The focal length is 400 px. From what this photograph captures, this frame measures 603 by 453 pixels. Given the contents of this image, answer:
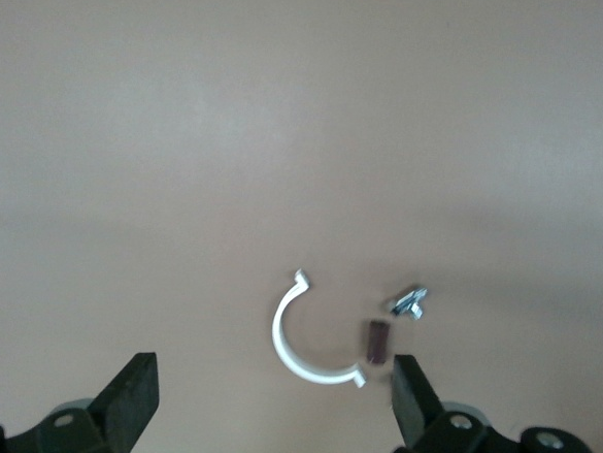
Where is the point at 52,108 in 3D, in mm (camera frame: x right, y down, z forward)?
(-390, -184, 617)

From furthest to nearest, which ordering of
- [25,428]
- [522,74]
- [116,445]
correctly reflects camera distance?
[25,428], [522,74], [116,445]

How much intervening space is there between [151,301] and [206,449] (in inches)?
10.77

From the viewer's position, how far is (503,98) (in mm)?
547

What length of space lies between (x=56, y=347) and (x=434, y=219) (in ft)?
2.168

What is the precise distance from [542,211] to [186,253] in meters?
0.532

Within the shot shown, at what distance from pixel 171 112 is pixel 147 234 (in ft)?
0.633

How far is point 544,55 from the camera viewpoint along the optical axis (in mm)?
533

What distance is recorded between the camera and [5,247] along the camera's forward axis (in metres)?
0.662

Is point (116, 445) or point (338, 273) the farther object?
point (338, 273)

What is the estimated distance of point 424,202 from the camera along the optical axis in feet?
1.900

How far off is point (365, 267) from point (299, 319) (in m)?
0.132

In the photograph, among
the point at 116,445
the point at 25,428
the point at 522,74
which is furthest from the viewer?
the point at 25,428

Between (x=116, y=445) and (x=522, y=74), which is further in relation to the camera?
(x=522, y=74)

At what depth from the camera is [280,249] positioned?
2.010 ft

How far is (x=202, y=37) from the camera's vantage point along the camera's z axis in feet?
1.894

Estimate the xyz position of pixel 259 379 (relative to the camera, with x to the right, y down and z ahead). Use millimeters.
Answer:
(-69, 249, 649)

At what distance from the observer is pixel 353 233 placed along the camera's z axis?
597mm

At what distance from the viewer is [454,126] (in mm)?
559

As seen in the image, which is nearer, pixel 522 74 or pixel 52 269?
pixel 522 74

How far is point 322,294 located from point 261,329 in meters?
0.114

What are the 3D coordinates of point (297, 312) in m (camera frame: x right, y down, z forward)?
(-0.007, 0.134, 0.625)

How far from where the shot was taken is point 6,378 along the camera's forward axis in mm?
700
